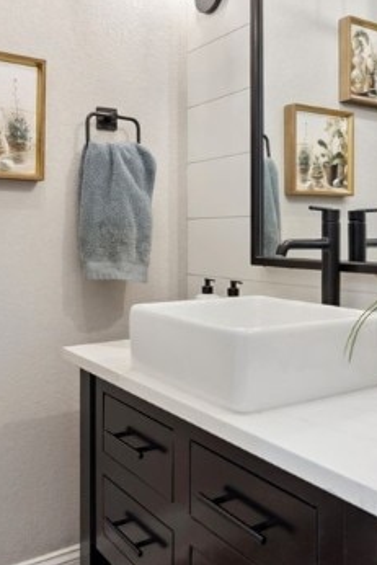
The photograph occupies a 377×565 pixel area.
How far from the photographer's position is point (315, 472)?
32.8 inches

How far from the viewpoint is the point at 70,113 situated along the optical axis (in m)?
1.78

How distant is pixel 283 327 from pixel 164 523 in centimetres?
50

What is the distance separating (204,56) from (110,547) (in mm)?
1479

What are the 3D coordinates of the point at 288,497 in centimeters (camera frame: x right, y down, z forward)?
(15, 31, 93)

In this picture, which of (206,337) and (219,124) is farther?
(219,124)

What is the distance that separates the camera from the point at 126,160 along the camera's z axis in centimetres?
183

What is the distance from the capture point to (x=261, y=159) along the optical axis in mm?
1678

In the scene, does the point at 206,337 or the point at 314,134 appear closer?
the point at 206,337

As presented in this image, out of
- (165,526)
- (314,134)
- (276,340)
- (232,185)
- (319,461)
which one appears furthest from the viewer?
(232,185)

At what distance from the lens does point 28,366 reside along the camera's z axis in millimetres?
1784

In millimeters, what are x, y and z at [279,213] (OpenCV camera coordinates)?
(253, -199, 1642)

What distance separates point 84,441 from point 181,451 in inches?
18.5

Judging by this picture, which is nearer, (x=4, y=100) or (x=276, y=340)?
(x=276, y=340)

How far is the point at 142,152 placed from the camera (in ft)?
6.14

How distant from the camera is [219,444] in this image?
3.52 feet

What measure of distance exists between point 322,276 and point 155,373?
497mm

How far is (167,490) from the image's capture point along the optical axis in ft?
4.06

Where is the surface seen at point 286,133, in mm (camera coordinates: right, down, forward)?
(266, -412, 1587)

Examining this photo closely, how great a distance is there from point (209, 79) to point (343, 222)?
76 cm

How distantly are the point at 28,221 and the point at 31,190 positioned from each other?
0.09m

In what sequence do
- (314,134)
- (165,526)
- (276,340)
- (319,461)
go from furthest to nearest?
(314,134) → (165,526) → (276,340) → (319,461)

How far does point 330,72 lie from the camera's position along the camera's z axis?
4.74 feet
